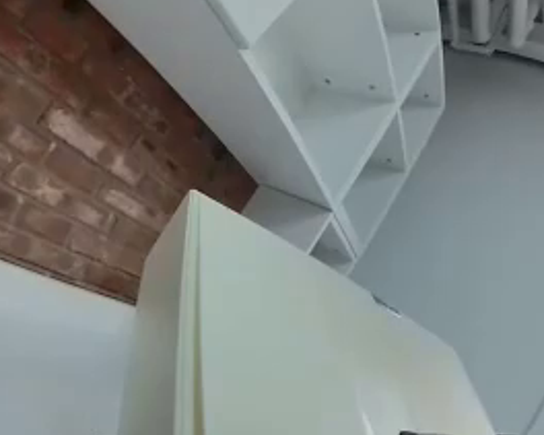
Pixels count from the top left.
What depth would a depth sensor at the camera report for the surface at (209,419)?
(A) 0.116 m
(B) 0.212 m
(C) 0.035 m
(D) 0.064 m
D
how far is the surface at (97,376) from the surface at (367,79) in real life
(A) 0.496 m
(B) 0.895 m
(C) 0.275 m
B
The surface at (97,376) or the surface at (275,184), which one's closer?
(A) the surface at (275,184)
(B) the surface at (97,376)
B
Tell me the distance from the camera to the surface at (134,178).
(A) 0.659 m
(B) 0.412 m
A
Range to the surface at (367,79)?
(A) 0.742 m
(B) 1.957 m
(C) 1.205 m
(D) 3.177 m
A
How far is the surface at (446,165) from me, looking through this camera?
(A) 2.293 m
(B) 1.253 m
B
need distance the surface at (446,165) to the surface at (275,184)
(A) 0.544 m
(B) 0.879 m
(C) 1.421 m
B
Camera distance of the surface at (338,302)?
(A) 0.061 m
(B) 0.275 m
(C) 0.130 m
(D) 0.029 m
C
